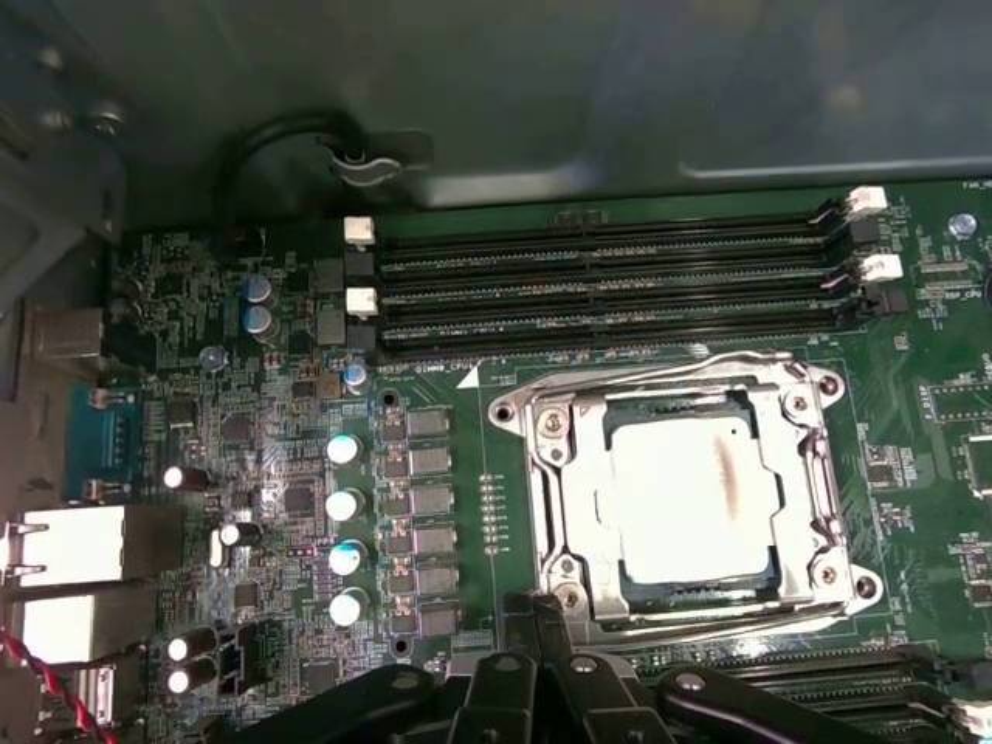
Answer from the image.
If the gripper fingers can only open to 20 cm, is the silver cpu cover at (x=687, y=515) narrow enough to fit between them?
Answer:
yes
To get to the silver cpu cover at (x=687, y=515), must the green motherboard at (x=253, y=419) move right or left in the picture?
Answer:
right
